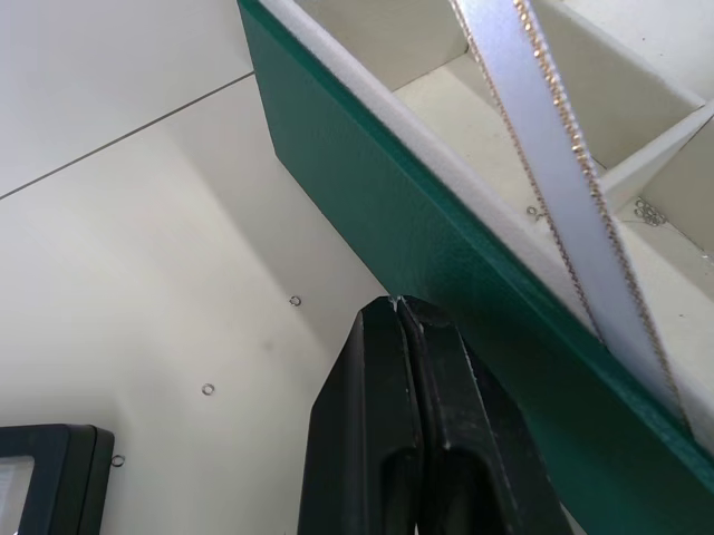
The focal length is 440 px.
Of point (x=432, y=323) and point (x=687, y=162), the camera is closer to point (x=432, y=323).
Between point (x=41, y=173) and point (x=385, y=114), the more distant from the lens is point (x=41, y=173).
Point (x=672, y=136) appears at a camera distance of 116 mm.
Looking through the camera, point (x=202, y=174) is about 155 mm away.
